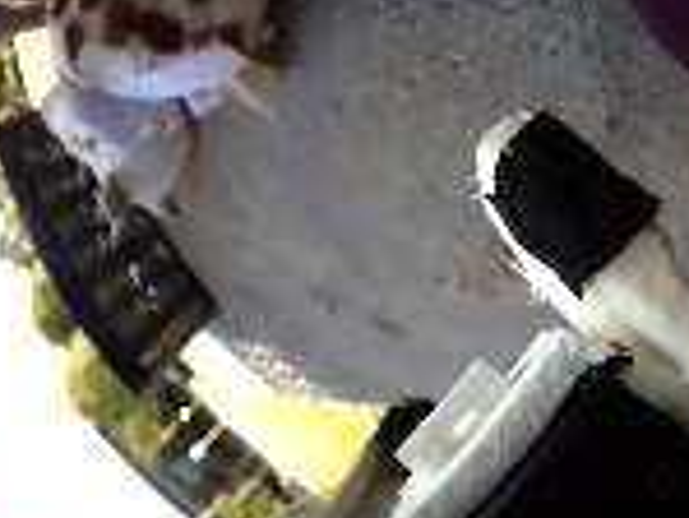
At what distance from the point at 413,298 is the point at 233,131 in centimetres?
13.9

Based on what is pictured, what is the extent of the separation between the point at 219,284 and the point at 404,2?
0.358 metres

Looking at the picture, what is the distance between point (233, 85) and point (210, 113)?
3.9 centimetres

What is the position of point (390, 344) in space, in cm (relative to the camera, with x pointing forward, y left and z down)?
(25.3, -3.0, 6.1)

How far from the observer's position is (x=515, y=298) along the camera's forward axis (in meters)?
0.152

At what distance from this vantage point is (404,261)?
178mm

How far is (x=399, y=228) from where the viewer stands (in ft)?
0.537

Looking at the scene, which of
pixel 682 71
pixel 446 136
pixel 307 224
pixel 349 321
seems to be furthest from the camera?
pixel 349 321

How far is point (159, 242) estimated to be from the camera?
16.18 inches

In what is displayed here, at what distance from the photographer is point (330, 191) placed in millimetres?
176

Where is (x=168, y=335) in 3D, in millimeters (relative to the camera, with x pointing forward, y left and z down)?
(403, 201, 93)

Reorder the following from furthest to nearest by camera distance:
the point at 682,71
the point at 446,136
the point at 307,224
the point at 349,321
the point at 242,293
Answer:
the point at 242,293 → the point at 349,321 → the point at 307,224 → the point at 446,136 → the point at 682,71

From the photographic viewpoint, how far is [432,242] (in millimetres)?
157

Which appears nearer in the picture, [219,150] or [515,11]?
[515,11]

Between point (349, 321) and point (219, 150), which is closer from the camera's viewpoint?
point (219, 150)

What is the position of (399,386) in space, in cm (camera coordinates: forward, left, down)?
(30.2, -4.2, 11.0)

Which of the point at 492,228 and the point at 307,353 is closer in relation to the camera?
the point at 492,228

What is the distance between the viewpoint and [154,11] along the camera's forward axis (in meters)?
0.075

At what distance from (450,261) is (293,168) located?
9.3cm

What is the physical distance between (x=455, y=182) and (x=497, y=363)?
0.126 metres

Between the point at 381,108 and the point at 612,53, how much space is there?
84mm

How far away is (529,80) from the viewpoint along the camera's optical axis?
0.084 meters

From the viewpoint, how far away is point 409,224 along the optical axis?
0.158 m
